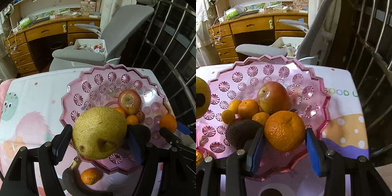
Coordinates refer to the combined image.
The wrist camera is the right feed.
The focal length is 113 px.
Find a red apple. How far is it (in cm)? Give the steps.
Position in the image: (273, 97)
Endpoints: (256, 101), (287, 93)
Span in the image = sqrt((287 - 256)**2 + (101 - 93)**2) = 32 px
Actual span ~ 6.2 cm
Depth = focal length * actual span / span in the image = 113 * 6.2 / 32 = 21.9 cm
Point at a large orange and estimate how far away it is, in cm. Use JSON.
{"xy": [284, 129], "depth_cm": 10.4}
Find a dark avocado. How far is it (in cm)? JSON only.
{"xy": [242, 133], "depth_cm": 14.7}
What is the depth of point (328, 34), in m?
0.486
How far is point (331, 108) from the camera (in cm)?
24.6
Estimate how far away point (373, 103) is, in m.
0.346
